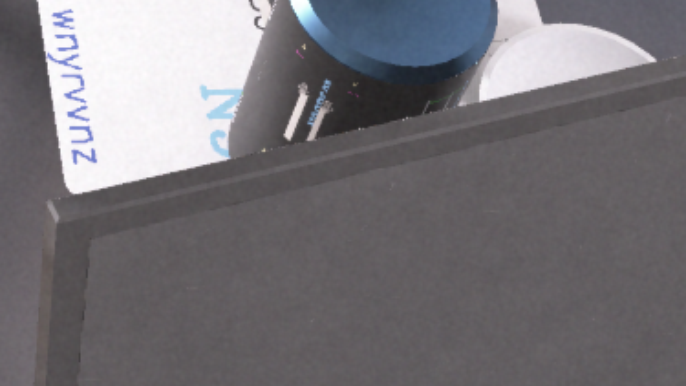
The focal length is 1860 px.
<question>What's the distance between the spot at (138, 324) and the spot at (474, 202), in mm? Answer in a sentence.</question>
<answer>My estimate is 101 mm.</answer>
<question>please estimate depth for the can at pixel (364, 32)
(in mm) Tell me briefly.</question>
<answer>610 mm.</answer>
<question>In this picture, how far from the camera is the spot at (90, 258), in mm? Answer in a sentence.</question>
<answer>Its depth is about 467 mm.</answer>
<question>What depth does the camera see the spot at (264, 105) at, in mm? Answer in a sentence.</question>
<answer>The spot at (264, 105) sits about 654 mm away.</answer>
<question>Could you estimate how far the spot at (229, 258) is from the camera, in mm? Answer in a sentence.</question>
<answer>The camera is 493 mm from the spot at (229, 258).</answer>
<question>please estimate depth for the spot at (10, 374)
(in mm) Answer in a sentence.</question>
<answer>Its depth is about 638 mm.</answer>
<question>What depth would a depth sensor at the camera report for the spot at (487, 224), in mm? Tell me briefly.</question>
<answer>About 535 mm from the camera.</answer>
